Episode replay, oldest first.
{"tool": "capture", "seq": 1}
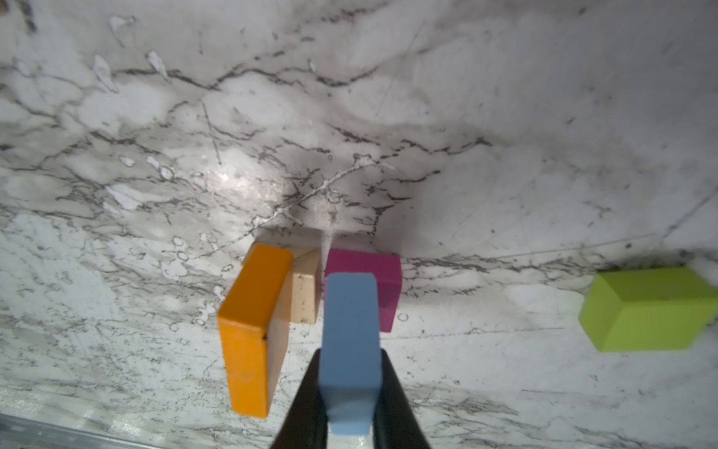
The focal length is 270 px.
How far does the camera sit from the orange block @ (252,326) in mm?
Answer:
73
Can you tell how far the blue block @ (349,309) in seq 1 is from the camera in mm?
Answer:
73
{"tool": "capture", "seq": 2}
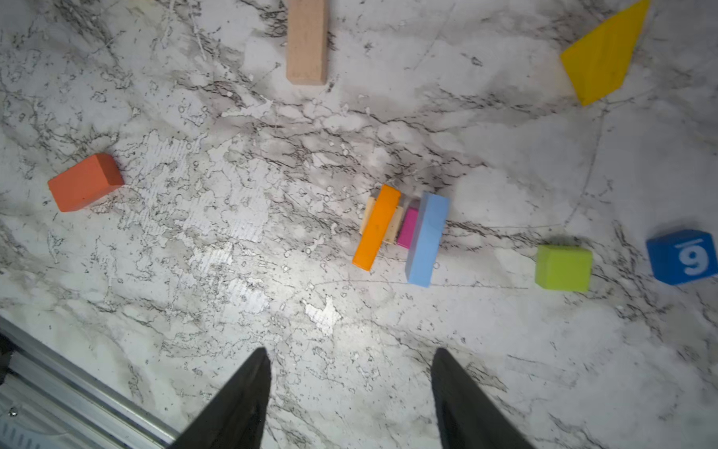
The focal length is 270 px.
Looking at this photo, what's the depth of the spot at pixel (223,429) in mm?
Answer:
64
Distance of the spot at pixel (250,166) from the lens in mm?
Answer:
233
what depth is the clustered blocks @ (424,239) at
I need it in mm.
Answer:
184
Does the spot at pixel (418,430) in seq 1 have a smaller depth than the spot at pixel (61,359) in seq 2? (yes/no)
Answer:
yes
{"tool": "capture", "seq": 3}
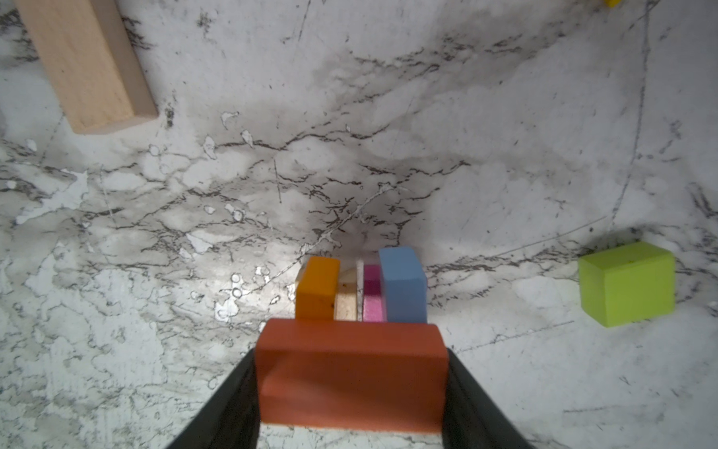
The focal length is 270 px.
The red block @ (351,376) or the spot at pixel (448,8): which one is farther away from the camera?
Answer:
spot at pixel (448,8)
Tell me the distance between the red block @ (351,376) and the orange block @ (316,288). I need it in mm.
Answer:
29
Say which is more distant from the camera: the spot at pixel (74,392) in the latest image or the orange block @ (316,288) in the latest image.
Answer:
spot at pixel (74,392) in the latest image
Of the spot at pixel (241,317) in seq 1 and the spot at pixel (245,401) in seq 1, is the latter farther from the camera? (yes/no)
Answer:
yes
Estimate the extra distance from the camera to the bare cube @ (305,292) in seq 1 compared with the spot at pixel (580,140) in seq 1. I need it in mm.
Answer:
24
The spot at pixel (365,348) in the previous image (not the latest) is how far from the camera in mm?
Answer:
247
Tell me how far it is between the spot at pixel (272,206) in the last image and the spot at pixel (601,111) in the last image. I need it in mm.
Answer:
155
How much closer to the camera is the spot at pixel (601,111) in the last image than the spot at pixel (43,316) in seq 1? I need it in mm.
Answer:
38
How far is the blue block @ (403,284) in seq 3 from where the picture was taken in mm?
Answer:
94
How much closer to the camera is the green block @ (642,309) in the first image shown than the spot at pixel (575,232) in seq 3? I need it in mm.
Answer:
35
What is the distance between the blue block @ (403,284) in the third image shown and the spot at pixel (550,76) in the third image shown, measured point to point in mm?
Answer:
106
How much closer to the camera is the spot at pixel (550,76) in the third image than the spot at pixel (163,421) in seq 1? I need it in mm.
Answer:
122
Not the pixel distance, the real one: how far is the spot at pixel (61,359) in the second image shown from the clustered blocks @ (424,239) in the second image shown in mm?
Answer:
396
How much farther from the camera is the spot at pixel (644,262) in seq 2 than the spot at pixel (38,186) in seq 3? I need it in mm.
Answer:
87
